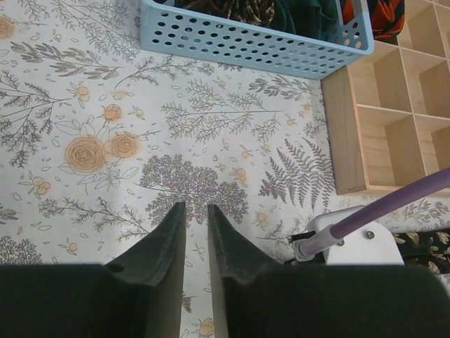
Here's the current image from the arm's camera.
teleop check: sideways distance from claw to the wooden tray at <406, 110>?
0.300 m right.

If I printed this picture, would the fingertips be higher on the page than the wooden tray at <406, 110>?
No.

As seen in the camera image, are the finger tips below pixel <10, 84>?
Yes.

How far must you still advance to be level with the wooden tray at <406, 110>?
0.268 m.

